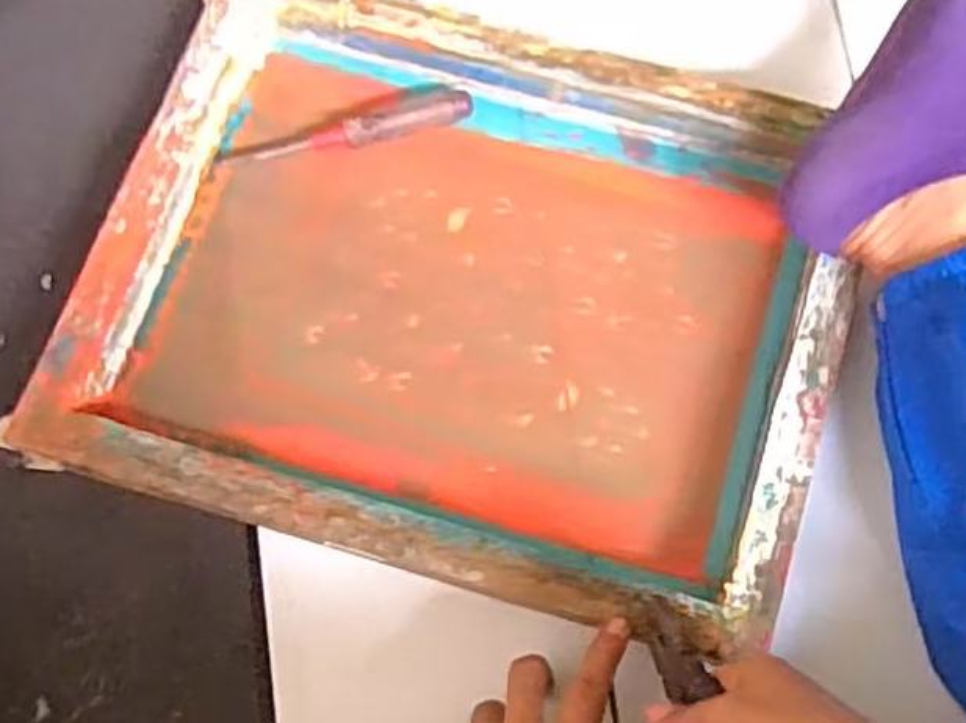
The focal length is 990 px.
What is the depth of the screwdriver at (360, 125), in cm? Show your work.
Edges: (218, 160), (471, 98)
Physical size parallel to the image plane ≈ 17.6 cm
Size in pixels = √((471 - 218)² + (160 - 98)²) = 260 px
Distance = focal length · physical size / size in pixels = 990 · 17.6 / 260 = 67.0 cm
